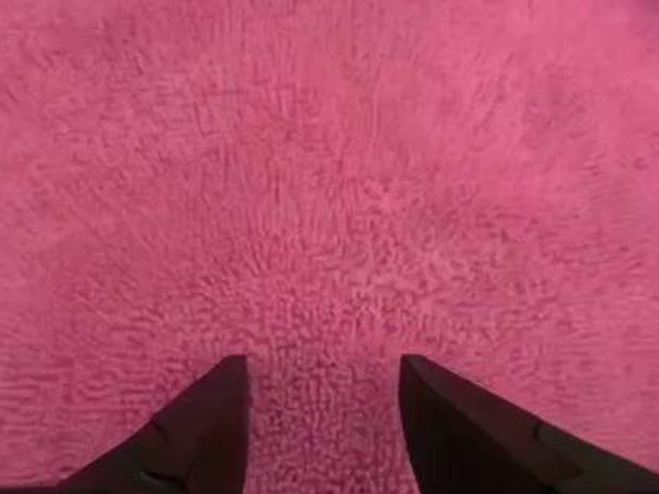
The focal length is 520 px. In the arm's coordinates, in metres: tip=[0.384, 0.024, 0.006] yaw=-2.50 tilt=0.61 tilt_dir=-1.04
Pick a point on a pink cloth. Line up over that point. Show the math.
Pink cloth: at (104, 192)
Where the gripper would land: (309, 384)
Error right in the picture ≈ -0.057 m
Error up in the picture ≈ 0.051 m
Picture right, in the arm's axes = (cos(yaw), sin(yaw)) = (cos(-2.50), sin(-2.50)) = (-0.801, -0.598)
Picture up, in the arm's axes = (-sin(yaw), cos(yaw)) = (0.598, -0.801)
Move = error right × picture right + error up × picture up = -0.057 × (-0.801, -0.598) + 0.051 × (0.598, -0.801) = (0.076, -0.007) m
New position = tip + move = (0.384, 0.024) + (0.076, -0.007) = (0.460, 0.017) m
Distance to move = √(0.076² + (-0.007)²) = 0.076 m
Lined up already (within 0.02 m)? 0.076 ≥ 0.02, so no
